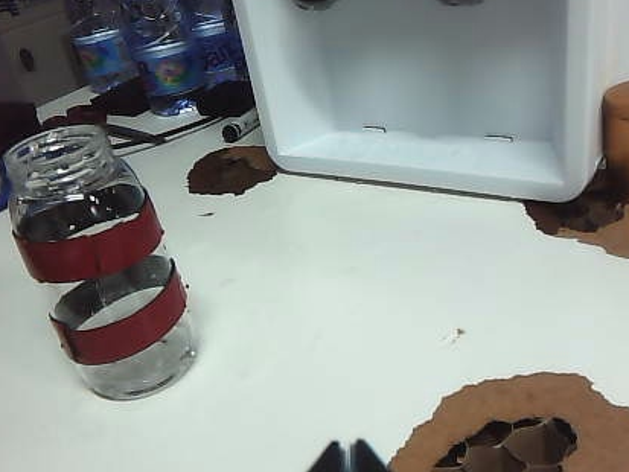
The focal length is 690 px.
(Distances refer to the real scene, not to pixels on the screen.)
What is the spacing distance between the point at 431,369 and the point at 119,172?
0.568 feet

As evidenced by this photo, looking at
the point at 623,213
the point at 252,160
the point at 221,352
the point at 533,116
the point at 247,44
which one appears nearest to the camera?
the point at 221,352

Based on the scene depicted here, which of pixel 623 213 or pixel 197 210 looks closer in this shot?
pixel 623 213

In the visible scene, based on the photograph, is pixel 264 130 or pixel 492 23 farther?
pixel 264 130

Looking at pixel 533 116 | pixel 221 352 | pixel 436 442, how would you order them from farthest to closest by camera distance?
pixel 533 116
pixel 221 352
pixel 436 442

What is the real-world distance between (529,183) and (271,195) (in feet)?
0.628

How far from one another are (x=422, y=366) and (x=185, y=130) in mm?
437

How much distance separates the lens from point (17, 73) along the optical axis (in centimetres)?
178.7

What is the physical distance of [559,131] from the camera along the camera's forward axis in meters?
0.432

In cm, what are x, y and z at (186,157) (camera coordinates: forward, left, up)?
(62.9, 11.4, 7.0)

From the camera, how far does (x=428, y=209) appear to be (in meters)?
0.468

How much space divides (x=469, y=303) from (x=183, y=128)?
417 mm

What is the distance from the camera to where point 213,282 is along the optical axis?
43.8 cm

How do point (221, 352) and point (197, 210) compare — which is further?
point (197, 210)

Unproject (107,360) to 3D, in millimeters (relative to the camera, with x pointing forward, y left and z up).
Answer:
(334, 100, -60)

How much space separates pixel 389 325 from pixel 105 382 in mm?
148

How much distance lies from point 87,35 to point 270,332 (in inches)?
23.21

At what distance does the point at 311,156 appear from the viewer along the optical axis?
54.0 cm

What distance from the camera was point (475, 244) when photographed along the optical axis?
1.379 ft

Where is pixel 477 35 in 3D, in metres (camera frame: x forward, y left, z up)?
(0.450, -0.104, 0.128)

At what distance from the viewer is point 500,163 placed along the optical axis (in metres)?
0.467

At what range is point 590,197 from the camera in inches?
17.50

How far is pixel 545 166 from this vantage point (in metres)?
0.448
